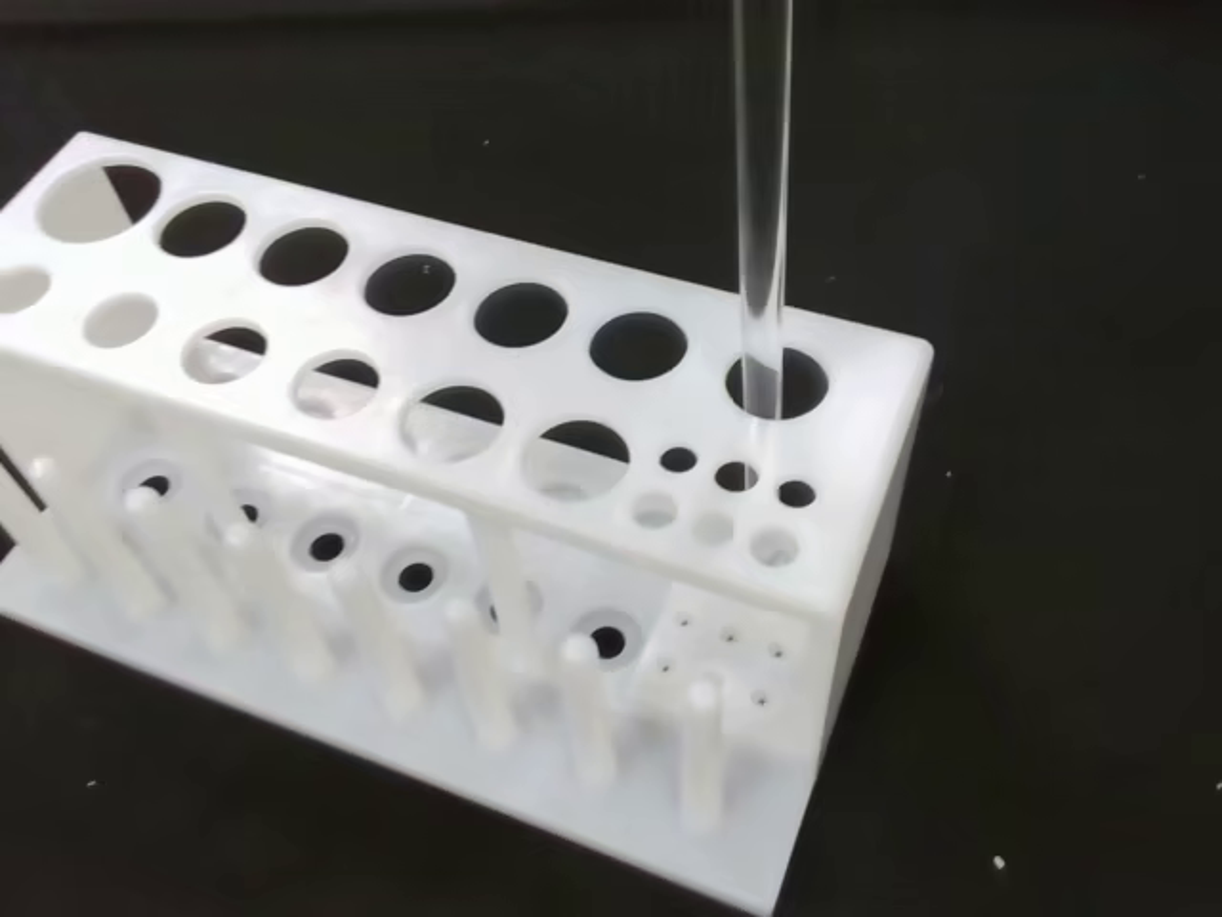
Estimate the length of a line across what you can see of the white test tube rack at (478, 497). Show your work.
True span ~ 13.2 cm
Edges: (352, 751), (481, 232)
Apparent span = sqrt((481 - 352)**2 + (751 - 232)**2) = 535 px
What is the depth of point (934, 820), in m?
0.28
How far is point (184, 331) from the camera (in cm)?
26.3
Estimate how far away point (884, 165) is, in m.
0.41
